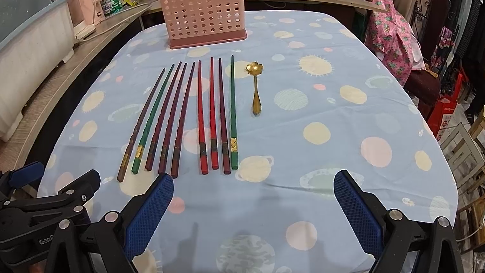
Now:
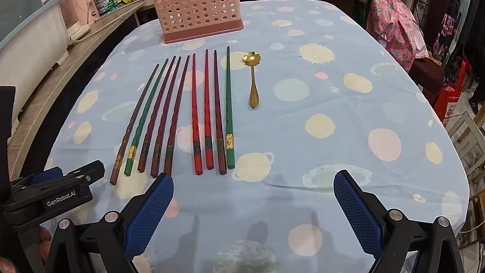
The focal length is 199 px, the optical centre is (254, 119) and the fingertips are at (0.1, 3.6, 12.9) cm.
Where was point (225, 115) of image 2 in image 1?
[230, 121]
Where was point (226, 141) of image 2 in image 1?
[230, 144]
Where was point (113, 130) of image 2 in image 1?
[119, 131]
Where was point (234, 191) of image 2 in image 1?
[237, 190]
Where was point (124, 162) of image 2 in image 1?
[131, 161]
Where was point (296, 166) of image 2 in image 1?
[293, 169]
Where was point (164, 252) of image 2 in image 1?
[169, 247]
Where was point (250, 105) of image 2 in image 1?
[253, 112]
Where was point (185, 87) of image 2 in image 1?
[191, 92]
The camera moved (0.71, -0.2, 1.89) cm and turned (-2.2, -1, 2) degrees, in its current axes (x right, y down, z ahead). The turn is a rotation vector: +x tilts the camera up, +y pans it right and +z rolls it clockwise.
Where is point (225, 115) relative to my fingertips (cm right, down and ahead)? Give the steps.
Same point in image 1: (230, 121)
Lens distortion: small
With the camera's turn undone = (230, 121) rotated by (2.2, 1, -2) degrees = (233, 114)
Disparity in x = 233 - 225 = 8 px, too small to triangulate
Depth ≈ 24.4 cm
Right of the camera = (x - centre x) * depth / focal length = (225 - 254) * 24.4 / 199 = -3.6 cm
Down from the camera = (y - centre y) * depth / focal length = (115 - 119) * 24.4 / 199 = -0.5 cm
From the fingertips = (right, down, depth) - fingertips = (-3.6, -0.5, 24.4) - (0.1, 3.6, 12.9) = (-3.7, -4.1, 11.5) cm
Would the fingertips close on that exact spot? no
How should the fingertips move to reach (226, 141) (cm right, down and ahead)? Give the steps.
Same point in image 1: (230, 144)
Lens distortion: small
With the camera's turn undone = (230, 144) rotated by (2.2, 1, -2) degrees = (234, 137)
Disparity in x = 234 - 226 = 8 px, too small to triangulate
Depth ≈ 21.9 cm
Right of the camera = (x - centre x) * depth / focal length = (226 - 254) * 21.9 / 199 = -3.1 cm
Down from the camera = (y - centre y) * depth / focal length = (141 - 119) * 21.9 / 199 = 2.4 cm
From the fingertips = (right, down, depth) - fingertips = (-3.1, 2.4, 21.9) - (0.1, 3.6, 12.9) = (-3.2, -1.2, 9.0) cm
Would the fingertips close on that exact spot? no
